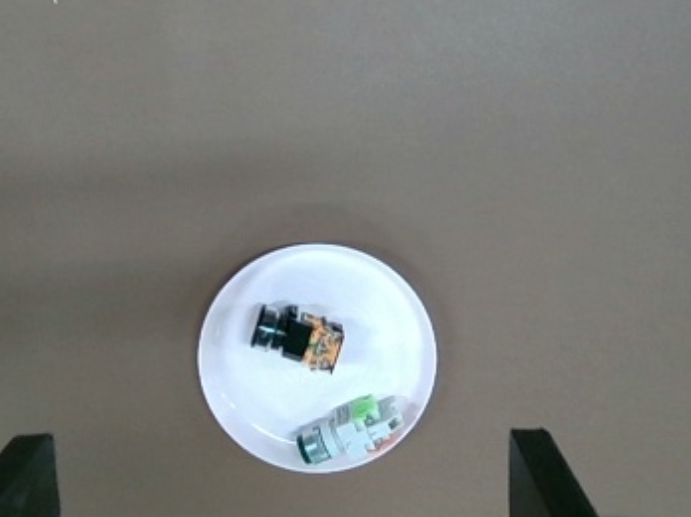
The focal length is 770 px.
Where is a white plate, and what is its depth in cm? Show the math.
Pixel: (259, 392)
Edges: (198, 358), (435, 358)
Span in the image = 435 - 198 = 237 px
Actual span ≈ 18.5 cm
Distance = focal length × actual span / span in the image = 770 × 18.5 / 237 = 60.1 cm
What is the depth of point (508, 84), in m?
0.59
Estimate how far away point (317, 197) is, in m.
0.60
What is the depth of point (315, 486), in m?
0.62
